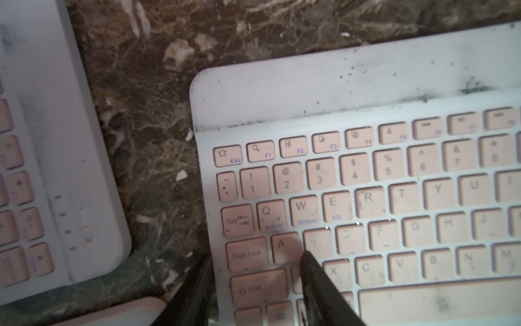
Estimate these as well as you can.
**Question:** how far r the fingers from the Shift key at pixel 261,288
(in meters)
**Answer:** 0.01

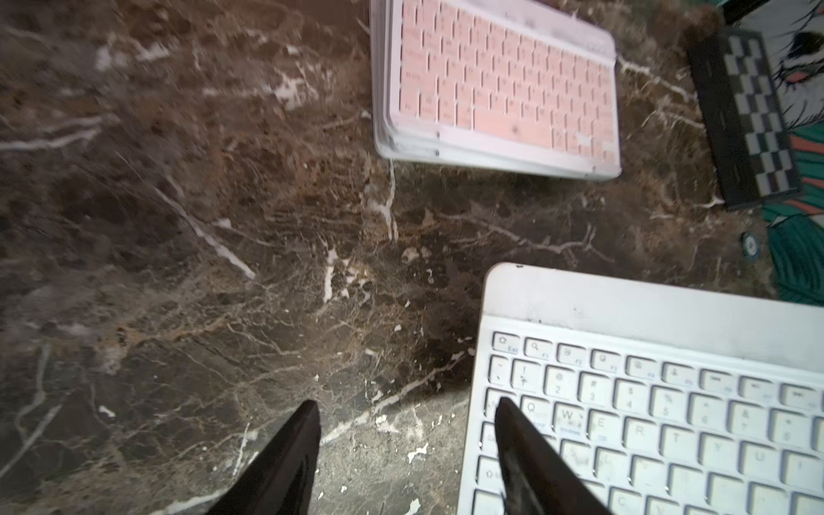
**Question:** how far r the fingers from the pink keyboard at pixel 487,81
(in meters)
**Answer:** 0.25

